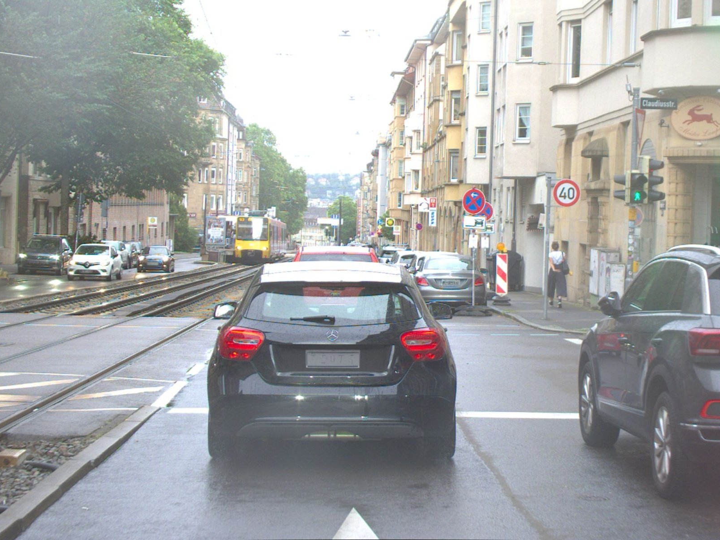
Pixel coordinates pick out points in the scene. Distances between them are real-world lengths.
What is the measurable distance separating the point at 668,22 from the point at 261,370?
2221 centimetres

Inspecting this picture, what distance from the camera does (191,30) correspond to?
7110 cm

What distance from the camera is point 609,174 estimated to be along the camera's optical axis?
38765 millimetres

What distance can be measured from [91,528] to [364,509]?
242cm

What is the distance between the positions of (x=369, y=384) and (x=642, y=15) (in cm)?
2754

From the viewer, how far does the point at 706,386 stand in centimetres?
892

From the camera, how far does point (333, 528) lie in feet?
27.6

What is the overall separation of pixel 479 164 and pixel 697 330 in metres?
59.3

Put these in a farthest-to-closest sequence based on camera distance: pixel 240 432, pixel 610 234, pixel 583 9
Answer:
pixel 583 9 → pixel 610 234 → pixel 240 432

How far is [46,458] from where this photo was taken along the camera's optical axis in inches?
439

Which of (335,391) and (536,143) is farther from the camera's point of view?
(536,143)

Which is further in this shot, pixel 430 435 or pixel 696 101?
pixel 696 101

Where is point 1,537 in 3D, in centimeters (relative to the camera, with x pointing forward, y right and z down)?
(787, -183, 135)

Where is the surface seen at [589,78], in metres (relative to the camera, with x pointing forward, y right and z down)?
(43.19, 6.44, -5.35)

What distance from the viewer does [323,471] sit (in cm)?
1036

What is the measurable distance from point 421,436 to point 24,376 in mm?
7436

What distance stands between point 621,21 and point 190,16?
37.3 m

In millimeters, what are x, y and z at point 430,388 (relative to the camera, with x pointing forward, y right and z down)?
(10381, 477, 790)

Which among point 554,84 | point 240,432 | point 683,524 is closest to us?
point 683,524

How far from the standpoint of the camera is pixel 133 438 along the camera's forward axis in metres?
11.9

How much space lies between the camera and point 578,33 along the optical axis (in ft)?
142

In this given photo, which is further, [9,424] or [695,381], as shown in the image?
[9,424]

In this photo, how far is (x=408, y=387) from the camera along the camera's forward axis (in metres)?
10.3
